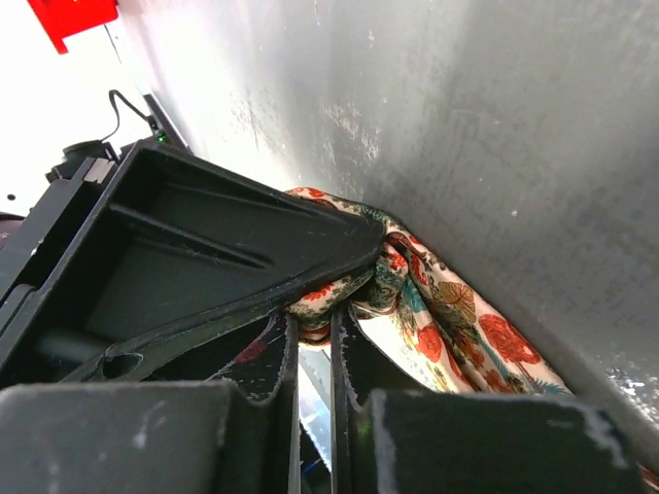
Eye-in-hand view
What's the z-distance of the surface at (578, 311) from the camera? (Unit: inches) Approximately 3.2 in.
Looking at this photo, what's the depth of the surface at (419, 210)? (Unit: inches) I'd say 4.6 in.
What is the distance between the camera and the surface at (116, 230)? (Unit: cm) That's 11.8 cm.
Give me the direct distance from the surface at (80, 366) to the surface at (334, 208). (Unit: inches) I get 3.2 in.
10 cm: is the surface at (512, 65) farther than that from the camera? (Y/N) N
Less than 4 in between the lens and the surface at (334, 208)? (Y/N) N
